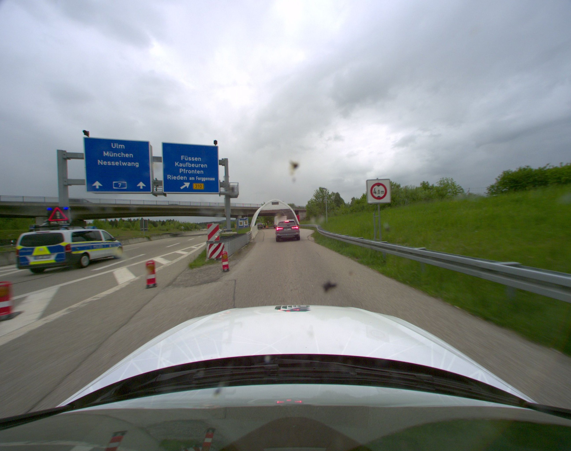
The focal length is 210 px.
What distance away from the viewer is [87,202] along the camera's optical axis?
4287 centimetres

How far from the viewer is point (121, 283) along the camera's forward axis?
657 centimetres

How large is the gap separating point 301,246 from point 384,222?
5.37m

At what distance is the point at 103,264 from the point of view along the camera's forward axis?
11352 mm

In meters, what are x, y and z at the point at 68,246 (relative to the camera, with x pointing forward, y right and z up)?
(9.49, -9.82, -1.00)

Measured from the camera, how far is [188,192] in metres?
21.9

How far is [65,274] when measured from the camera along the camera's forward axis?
8948mm

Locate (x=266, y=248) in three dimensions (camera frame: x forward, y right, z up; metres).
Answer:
(13.86, -1.52, -1.54)

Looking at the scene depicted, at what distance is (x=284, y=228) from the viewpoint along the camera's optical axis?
16.5m

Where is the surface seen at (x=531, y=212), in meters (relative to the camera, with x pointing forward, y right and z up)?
(7.38, 8.38, 0.41)

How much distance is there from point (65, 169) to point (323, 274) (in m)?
27.4

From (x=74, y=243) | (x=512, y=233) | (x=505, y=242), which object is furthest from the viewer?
(x=74, y=243)

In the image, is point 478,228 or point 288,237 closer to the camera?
point 478,228

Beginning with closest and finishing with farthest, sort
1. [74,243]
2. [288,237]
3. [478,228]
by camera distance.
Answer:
[478,228] → [74,243] → [288,237]

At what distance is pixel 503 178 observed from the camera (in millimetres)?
16890

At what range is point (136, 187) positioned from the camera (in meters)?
20.6

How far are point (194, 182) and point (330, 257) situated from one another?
18.3 meters

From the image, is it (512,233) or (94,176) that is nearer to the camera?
(512,233)

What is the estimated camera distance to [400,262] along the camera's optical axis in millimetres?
6048

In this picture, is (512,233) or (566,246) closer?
(566,246)

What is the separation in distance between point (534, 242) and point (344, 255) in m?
5.48

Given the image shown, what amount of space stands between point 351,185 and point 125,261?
1305cm

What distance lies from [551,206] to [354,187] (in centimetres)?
725
